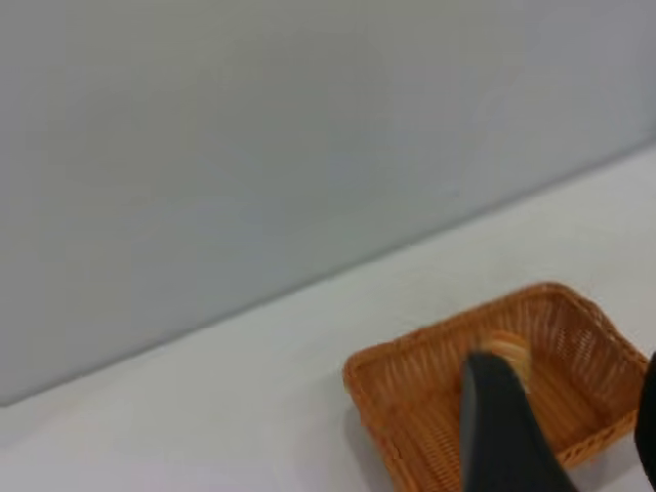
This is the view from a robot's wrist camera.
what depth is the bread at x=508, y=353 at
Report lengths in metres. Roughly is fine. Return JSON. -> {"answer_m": 0.70}
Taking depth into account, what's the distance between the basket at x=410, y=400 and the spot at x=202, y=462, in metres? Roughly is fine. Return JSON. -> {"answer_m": 0.25}
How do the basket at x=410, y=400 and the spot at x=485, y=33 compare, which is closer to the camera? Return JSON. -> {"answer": "basket at x=410, y=400"}
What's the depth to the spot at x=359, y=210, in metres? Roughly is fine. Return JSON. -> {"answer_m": 0.93}
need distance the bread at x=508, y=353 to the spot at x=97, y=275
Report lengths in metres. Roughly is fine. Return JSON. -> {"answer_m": 0.50}
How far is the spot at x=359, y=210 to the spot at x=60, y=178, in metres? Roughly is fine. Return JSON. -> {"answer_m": 0.41}
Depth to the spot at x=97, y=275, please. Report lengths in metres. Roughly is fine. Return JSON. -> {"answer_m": 0.79}
